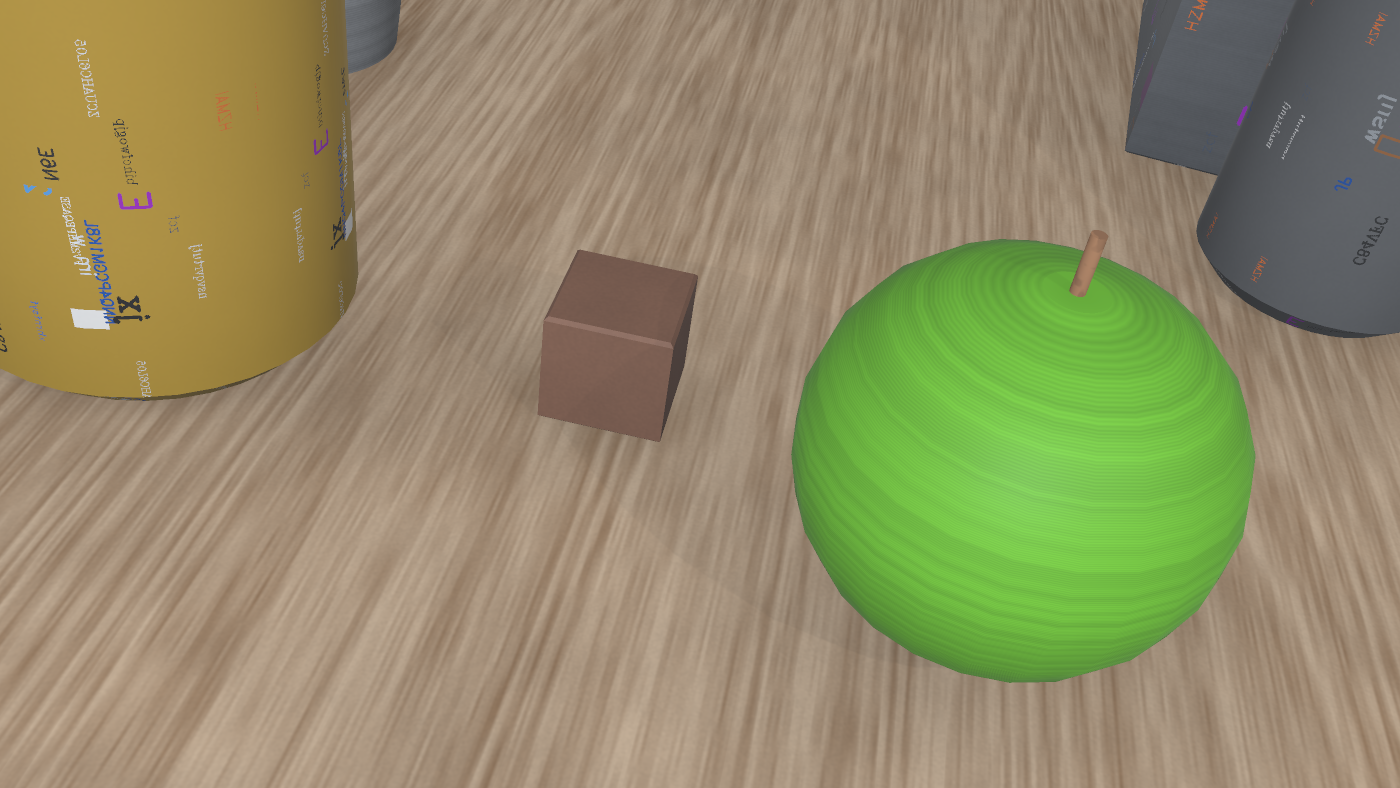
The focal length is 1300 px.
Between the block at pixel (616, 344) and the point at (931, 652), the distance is 8.2 cm.
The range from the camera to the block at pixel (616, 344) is 24.3 cm.
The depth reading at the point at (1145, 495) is 18.0 cm.
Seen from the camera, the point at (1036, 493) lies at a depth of 17.9 cm.
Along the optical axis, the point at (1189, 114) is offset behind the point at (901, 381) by 17.5 cm.
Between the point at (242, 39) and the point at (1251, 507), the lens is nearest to the point at (242, 39).
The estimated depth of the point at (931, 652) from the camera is 20.2 cm.
